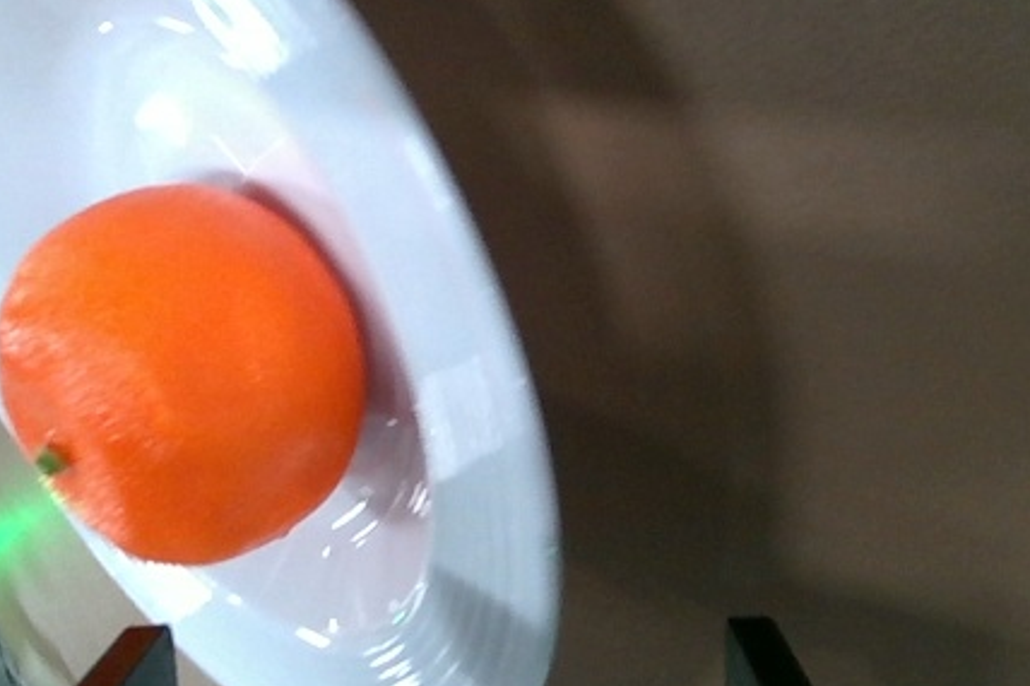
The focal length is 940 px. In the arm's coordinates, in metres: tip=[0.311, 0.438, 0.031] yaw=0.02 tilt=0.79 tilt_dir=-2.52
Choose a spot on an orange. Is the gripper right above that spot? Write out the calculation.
Orange: at (181, 362)
Going straight down, the gripper lands at: (473, 615)
Offset right in the picture ≈ -0.048 m
Offset up in the picture ≈ 0.045 m
Picture right, in the arm's axes = (cos(yaw), sin(yaw)) = (cos(0.02), sin(0.02)) = (1.000, 0.020)
Picture up, in the arm's axes = (-sin(yaw), cos(yaw)) = (-0.020, 1.000)
Move = offset right × picture right + offset up × picture up = -0.048 × (1.000, 0.020) + 0.045 × (-0.020, 1.000) = (-0.049, 0.044) m
Target = tip + move = (0.311, 0.438) + (-0.049, 0.044) = (0.262, 0.482) m
Distance to move = √((-0.049)² + 0.044²) = 0.066 m
Lined up (within 0.02 m)? 0.066 ≥ 0.02, so no
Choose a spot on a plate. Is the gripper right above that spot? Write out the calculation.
Plate: at (85, 15)
Going straight down, the gripper lands at: (473, 615)
Offset right in the picture ≈ -0.109 m
Offset up in the picture ≈ 0.089 m
Picture right, in the arm's axes = (cos(yaw), sin(yaw)) = (cos(0.02), sin(0.02)) = (1.000, 0.020)
Picture up, in the arm's axes = (-sin(yaw), cos(yaw)) = (-0.020, 1.000)
Move = offset right × picture right + offset up × picture up = -0.109 × (1.000, 0.020) + 0.089 × (-0.020, 1.000) = (-0.111, 0.087) m
Target = tip + move = (0.311, 0.438) + (-0.111, 0.087) = (0.200, 0.525) m
Distance to move = √((-0.111)² + 0.087²) = 0.141 m
Lined up (within 0.02 m)? 0.141 ≥ 0.02, so no
